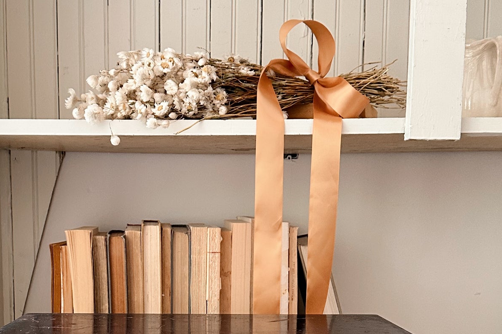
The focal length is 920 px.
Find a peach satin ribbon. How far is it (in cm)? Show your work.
Pixel: (322, 171)
Edges: (277, 313), (314, 22)
Apparent span = √((314 − 277)² + (313 − 22)²) = 293 px
Physical span ≈ 35.0 cm
Depth = focal length × physical span ÷ apparent span = 920 × 35.0 ÷ 293 = 109.9 cm
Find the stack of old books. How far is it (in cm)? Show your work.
Pixel: (173, 271)
Edges: (53, 271), (332, 283)
Apparent span = √((332 − 53)² + (283 − 271)²) = 279 px
Physical span ≈ 35.2 cm
Depth = focal length × physical span ÷ apparent span = 920 × 35.2 ÷ 279 = 116.1 cm
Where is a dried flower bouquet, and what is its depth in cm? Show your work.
Pixel: (203, 87)
Edges: (71, 92), (401, 84)
Apparent span = √((401 − 71)² + (92 − 84)²) = 330 px
Physical span ≈ 39.0 cm
Depth = focal length × physical span ÷ apparent span = 920 × 39.0 ÷ 330 = 108.7 cm
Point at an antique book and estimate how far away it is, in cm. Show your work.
Pixel: (250, 290)
Edges: (248, 216), (251, 313)
Apparent span = √((251 − 248)² + (313 − 216)²) = 97 px
Physical span ≈ 12.7 cm
Depth = focal length × physical span ÷ apparent span = 920 × 12.7 ÷ 97 = 120.5 cm
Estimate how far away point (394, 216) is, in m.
1.320
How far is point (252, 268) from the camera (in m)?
1.142
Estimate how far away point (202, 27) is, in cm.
128.3
